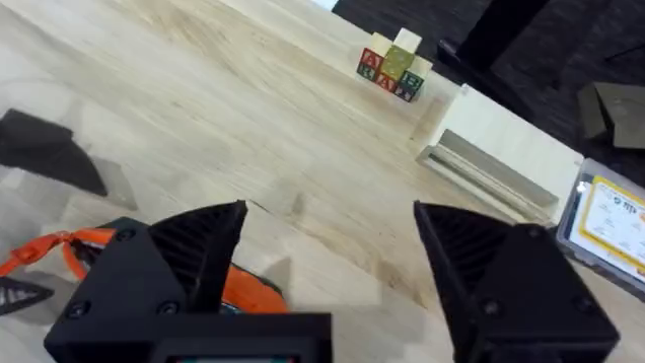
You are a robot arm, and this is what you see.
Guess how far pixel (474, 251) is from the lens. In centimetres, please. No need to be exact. about 14 cm
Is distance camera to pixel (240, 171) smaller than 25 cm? no
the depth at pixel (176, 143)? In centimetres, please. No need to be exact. about 47 cm
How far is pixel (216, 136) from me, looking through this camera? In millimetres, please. about 482 mm
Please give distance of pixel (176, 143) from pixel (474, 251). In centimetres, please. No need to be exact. about 42 cm
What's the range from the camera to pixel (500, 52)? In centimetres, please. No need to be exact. about 144 cm
